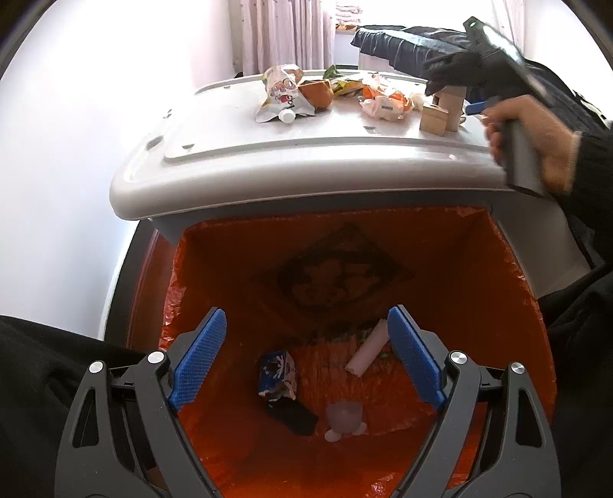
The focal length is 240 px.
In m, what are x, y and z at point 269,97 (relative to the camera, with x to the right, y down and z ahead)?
(-0.052, -0.205, 0.267)

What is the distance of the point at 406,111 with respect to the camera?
0.25 metres

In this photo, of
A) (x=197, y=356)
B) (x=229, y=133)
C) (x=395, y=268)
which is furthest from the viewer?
(x=395, y=268)

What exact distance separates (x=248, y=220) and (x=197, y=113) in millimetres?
257

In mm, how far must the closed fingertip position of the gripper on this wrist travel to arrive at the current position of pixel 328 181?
117

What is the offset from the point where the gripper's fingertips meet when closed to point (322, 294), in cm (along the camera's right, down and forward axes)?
(2.0, 2.7, 19.9)

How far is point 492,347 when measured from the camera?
208 millimetres

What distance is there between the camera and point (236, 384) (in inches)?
9.99

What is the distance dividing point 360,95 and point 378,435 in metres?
0.61

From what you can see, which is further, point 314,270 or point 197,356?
point 314,270

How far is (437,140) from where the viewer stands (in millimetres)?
239

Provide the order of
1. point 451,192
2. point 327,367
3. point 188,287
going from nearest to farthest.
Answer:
point 188,287, point 451,192, point 327,367

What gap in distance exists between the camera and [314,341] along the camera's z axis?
0.43 metres

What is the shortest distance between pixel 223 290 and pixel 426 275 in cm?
28.4

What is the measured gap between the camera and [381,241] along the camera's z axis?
26.1cm

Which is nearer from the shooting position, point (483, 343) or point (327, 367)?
point (483, 343)

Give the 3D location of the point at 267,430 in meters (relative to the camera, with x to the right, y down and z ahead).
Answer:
(-0.070, 0.307, 0.310)

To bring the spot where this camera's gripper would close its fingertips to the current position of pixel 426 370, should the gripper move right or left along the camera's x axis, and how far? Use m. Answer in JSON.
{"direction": "right", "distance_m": 0.043}

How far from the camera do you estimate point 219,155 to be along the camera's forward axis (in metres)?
0.23

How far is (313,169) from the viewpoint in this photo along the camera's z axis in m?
0.20

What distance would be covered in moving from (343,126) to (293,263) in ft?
0.58

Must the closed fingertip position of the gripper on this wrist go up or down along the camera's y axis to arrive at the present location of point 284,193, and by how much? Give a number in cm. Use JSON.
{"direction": "up", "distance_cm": 8.4}

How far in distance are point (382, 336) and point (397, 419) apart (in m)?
0.17

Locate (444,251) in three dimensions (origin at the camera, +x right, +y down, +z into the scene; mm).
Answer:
(183, 2, 280)

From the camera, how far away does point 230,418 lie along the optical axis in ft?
0.70

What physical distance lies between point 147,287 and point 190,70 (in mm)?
1004

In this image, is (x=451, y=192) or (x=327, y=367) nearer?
(x=451, y=192)
